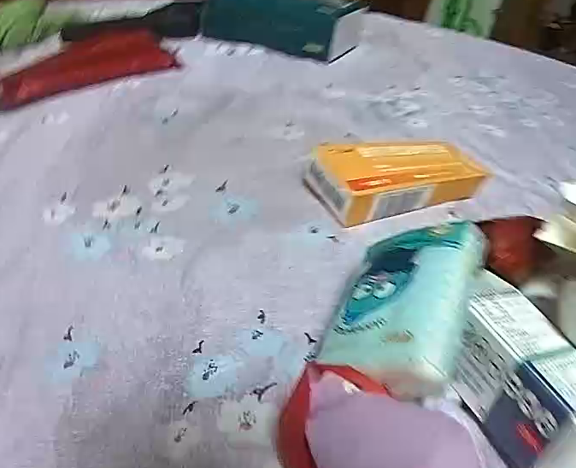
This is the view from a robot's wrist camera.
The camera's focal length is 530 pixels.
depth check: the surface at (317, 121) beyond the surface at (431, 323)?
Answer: Yes
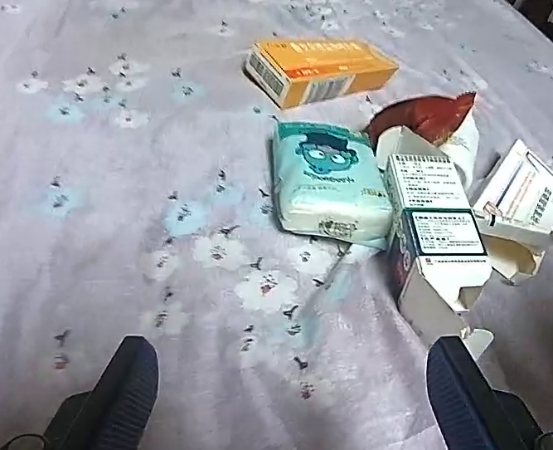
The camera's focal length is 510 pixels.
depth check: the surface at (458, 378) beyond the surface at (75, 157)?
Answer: No
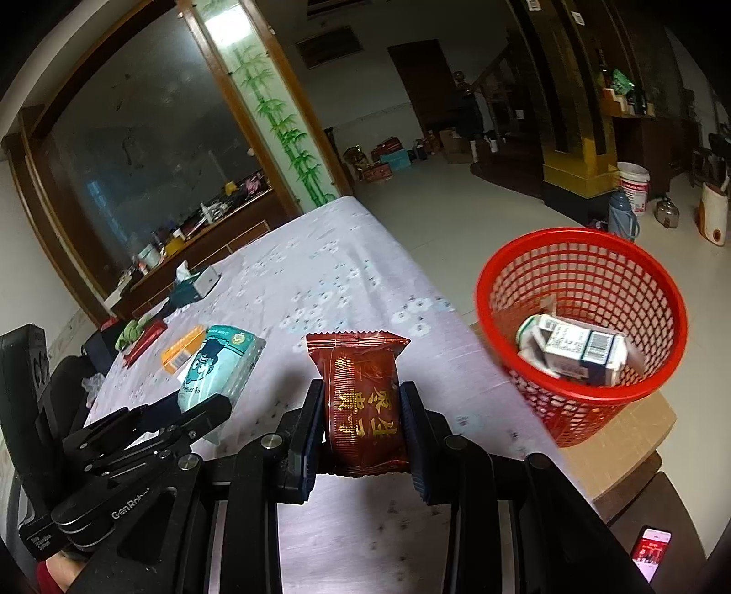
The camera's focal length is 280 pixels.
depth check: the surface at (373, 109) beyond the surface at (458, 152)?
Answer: Yes
